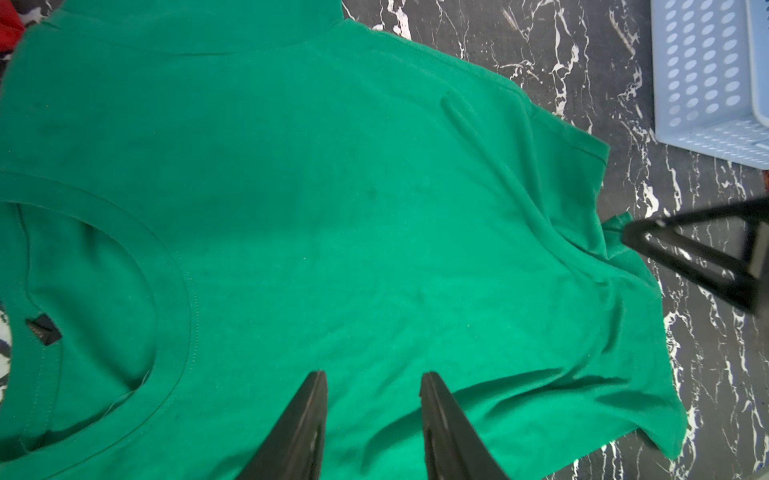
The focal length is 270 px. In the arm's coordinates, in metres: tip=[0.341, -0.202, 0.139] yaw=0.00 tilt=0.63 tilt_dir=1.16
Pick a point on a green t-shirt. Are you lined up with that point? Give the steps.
Green t-shirt: pixel (289, 197)
Where the gripper would land if lowered straight down: (332, 318)
Offset right in the image ≈ -0.036 m
Offset up in the image ≈ 0.090 m
Image right, in the arm's axes = (cos(yaw), sin(yaw)) = (cos(0.00), sin(0.00)) = (1.000, 0.000)
Image up, in the arm's axes = (-sin(yaw), cos(yaw)) = (0.000, 1.000)
Move = offset right × image right + offset up × image up = -0.036 × (1.000, 0.000) + 0.090 × (0.000, 1.000) = (-0.036, 0.090) m
Goal = tip + move = (0.341, -0.202) + (-0.036, 0.090) = (0.305, -0.112) m
Length of the move = √((-0.036)² + 0.090²) = 0.097 m
Lined up (within 0.02 m)? 0.097 ≥ 0.02, so no
